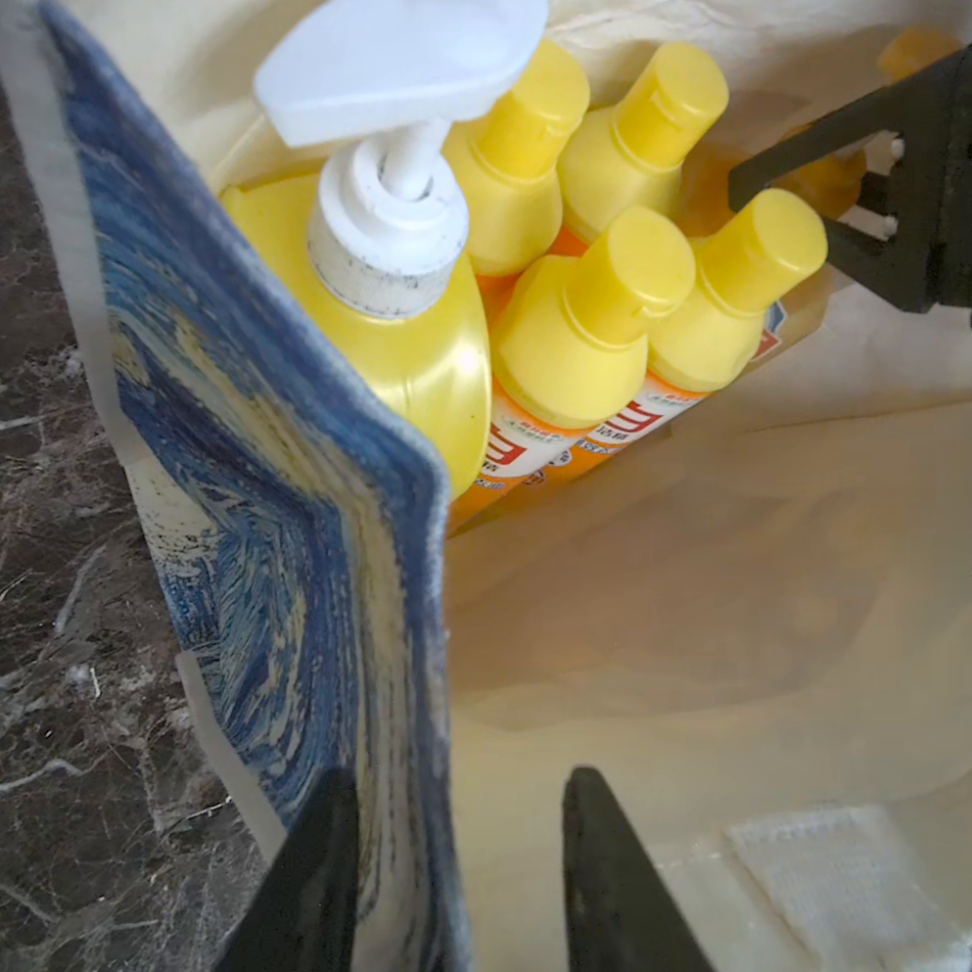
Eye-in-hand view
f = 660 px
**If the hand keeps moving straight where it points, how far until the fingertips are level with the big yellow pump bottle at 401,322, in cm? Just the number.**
9.0

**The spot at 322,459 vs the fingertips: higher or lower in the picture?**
higher

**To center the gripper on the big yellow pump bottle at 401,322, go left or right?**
left

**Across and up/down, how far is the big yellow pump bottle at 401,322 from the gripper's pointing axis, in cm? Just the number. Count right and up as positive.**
-1.4, 3.8

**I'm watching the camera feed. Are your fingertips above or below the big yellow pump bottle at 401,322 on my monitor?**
below

